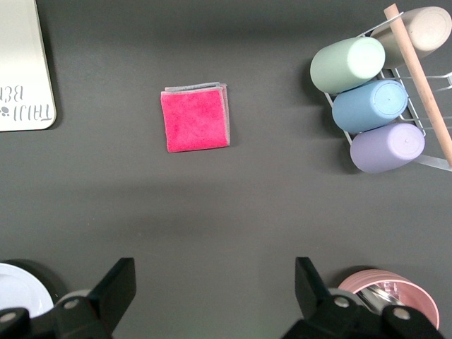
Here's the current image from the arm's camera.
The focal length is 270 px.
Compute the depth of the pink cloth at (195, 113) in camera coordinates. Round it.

51 centimeters

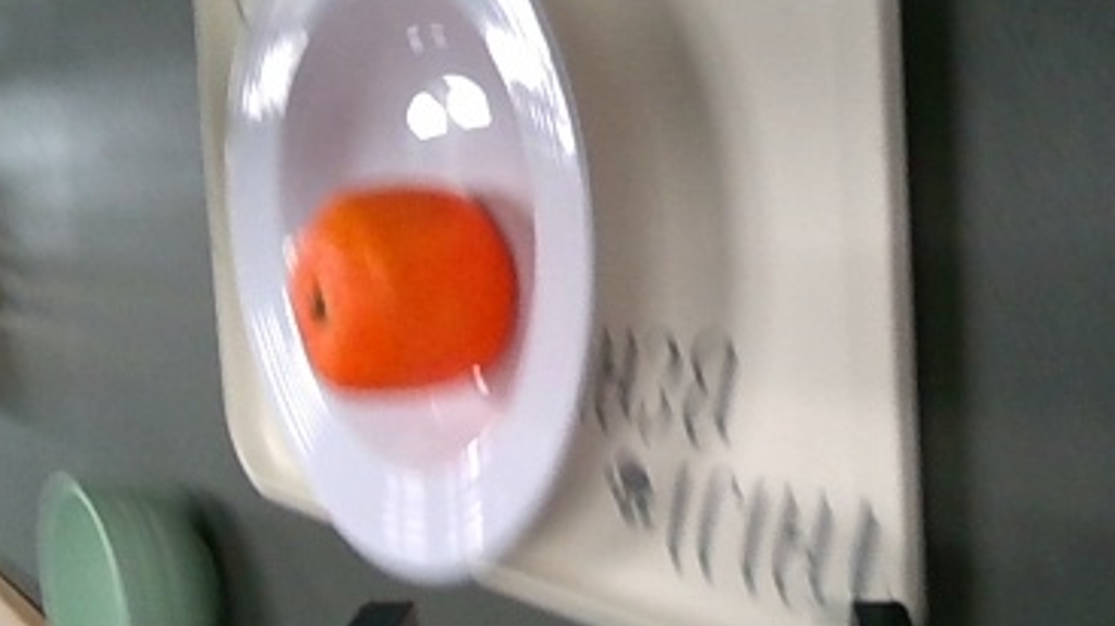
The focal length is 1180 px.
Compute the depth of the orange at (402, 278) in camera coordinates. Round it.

34 centimeters

